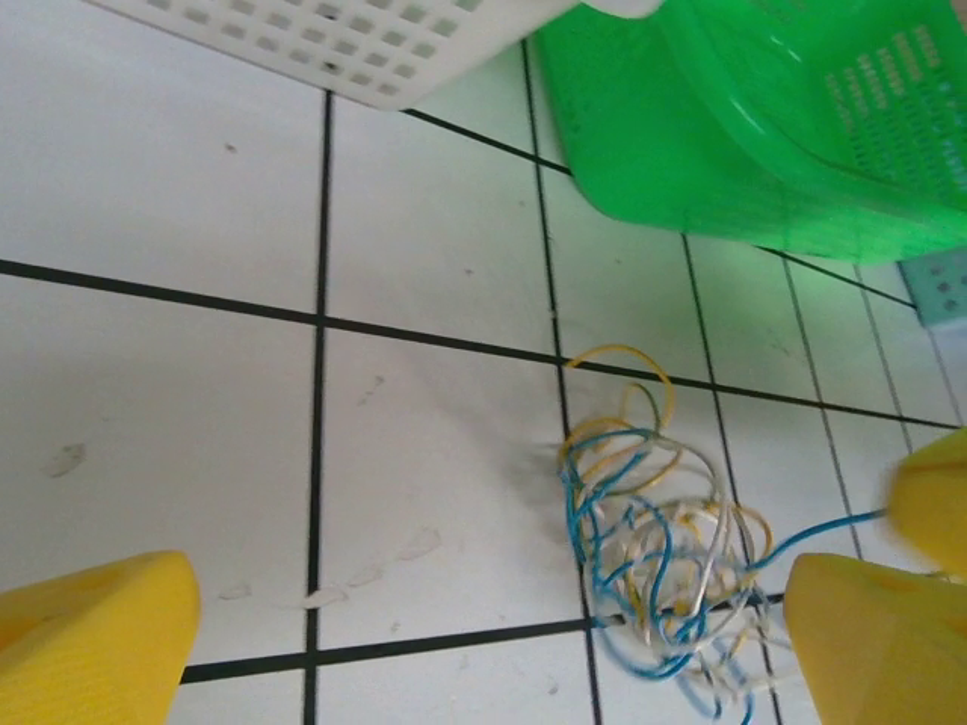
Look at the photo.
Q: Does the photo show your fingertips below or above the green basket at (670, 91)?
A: The fingertips appear below the green basket at (670, 91) in the photo.
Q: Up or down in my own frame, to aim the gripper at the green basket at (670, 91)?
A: Move up.
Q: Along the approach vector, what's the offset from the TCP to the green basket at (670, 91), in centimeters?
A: Approx. 17.1 cm.
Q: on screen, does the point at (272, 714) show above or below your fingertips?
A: In the photo, the point at (272, 714) is below the fingertips.
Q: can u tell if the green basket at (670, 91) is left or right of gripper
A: It's right for the green basket at (670, 91).
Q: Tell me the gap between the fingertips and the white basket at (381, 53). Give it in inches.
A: I estimate 6.7 in.
